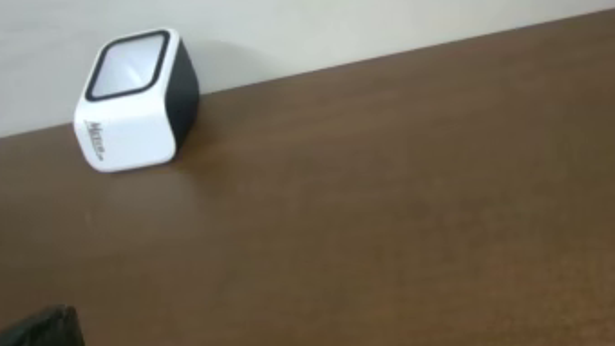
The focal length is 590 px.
Q: Width of the small white cube scanner at pixel (x=136, y=111) please.
1. 0.116 metres
2. 0.074 metres
A: 1
